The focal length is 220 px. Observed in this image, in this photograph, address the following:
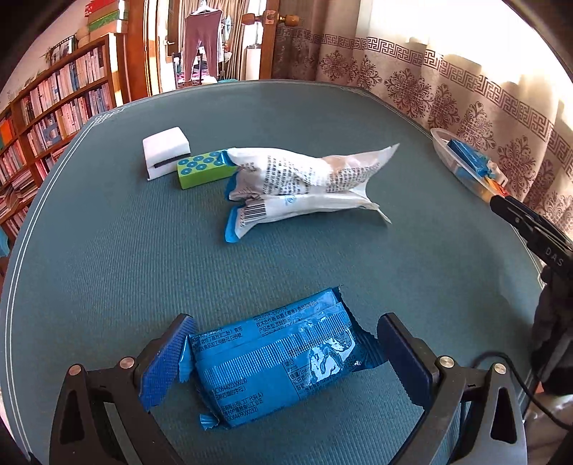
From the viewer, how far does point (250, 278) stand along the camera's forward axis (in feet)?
0.44

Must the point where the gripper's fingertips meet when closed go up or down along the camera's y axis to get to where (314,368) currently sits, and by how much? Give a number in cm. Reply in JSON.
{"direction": "down", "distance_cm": 2.0}

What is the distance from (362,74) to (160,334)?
78.1 cm

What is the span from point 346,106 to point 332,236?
363 mm

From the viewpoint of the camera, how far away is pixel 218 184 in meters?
0.18

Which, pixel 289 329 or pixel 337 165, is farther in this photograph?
pixel 337 165

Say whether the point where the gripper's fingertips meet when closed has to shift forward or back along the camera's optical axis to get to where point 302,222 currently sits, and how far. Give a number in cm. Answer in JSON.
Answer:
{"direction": "forward", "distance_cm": 3.6}

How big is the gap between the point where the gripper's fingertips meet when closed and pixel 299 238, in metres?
0.05

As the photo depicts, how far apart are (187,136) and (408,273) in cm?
28.5

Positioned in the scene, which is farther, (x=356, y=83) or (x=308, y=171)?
(x=356, y=83)

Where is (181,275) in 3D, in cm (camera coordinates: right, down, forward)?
(-6.8, 1.5, 12.9)

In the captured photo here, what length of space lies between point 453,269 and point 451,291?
27mm

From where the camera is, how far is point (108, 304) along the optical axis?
0.11 meters

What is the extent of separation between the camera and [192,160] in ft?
0.58

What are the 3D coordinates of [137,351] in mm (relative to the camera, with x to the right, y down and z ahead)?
(-88, 58, 97)

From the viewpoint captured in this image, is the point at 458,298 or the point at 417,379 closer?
the point at 417,379

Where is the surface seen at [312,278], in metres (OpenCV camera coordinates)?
(0.015, 0.017, 0.140)

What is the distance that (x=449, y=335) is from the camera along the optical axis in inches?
4.89

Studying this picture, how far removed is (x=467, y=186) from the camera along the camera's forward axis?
0.858 feet

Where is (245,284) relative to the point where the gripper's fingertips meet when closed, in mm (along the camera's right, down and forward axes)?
(-26, -15, 2)

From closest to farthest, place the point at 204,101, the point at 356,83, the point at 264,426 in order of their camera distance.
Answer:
the point at 264,426, the point at 204,101, the point at 356,83

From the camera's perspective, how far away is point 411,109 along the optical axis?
0.41 meters

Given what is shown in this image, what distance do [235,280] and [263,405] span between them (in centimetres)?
7.6

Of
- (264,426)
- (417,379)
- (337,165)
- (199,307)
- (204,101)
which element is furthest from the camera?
(204,101)

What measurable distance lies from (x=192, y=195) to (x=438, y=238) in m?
0.23

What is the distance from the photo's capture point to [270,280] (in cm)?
13.6

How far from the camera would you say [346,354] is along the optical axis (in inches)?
3.92
